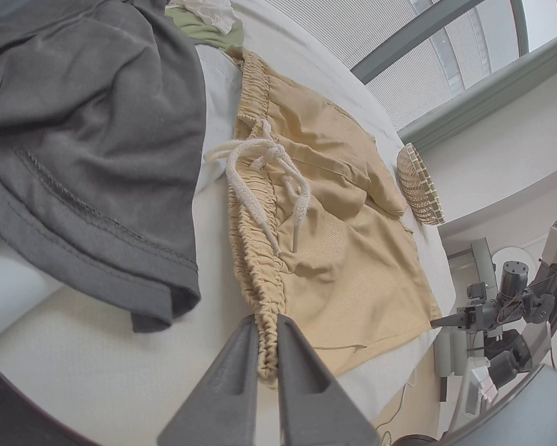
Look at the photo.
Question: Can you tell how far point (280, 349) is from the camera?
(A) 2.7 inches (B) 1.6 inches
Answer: A

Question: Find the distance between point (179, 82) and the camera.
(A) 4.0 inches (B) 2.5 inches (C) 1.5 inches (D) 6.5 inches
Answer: A

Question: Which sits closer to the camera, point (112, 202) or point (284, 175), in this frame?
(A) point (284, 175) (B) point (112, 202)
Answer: B

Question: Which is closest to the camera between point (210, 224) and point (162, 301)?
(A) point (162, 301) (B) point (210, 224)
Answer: A

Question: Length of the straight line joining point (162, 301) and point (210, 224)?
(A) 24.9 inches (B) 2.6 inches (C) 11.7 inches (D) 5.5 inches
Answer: B

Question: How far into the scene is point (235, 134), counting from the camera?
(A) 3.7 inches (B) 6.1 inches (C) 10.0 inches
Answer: B

